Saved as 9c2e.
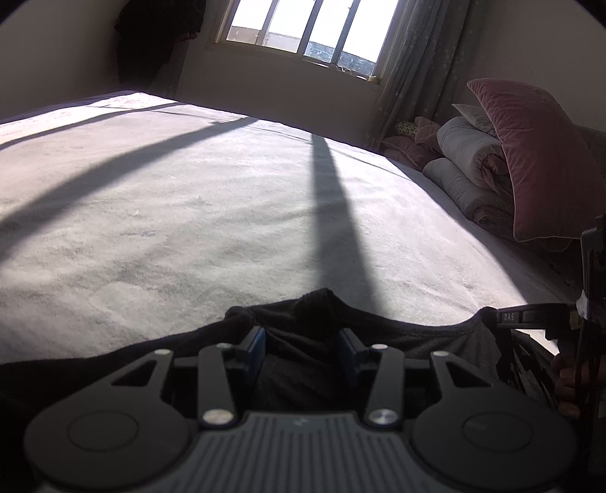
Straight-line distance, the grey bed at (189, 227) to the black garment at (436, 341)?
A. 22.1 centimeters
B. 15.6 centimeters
A
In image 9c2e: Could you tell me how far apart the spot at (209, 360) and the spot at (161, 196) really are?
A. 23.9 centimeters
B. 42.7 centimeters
A
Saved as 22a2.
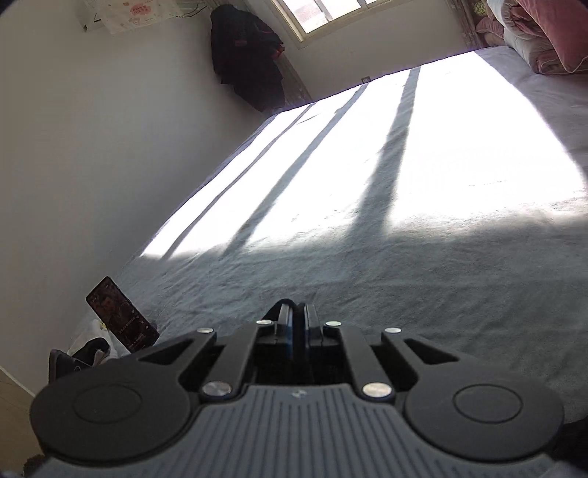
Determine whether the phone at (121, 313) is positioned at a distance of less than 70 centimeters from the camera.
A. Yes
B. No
A
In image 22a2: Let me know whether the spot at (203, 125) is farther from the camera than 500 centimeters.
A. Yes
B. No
B
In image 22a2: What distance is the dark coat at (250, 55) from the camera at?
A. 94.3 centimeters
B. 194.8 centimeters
B
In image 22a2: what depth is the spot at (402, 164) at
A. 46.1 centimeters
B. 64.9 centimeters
A
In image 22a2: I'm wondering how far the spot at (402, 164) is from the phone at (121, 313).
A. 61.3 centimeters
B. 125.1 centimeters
A
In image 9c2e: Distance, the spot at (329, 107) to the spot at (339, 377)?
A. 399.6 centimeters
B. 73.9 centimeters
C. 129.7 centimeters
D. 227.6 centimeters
D
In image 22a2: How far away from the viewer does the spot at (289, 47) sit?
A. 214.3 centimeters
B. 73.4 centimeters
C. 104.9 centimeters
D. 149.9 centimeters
A
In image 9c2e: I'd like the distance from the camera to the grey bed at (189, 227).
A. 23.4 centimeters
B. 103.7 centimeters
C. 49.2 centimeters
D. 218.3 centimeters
A
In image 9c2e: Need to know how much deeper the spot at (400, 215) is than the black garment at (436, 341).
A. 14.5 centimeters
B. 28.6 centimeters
B
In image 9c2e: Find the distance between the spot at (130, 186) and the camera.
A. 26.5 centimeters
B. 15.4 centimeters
A
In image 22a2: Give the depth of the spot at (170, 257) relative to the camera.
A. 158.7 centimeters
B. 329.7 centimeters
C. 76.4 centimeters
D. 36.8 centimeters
C
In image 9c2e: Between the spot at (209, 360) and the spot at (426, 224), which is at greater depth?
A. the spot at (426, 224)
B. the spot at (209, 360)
A
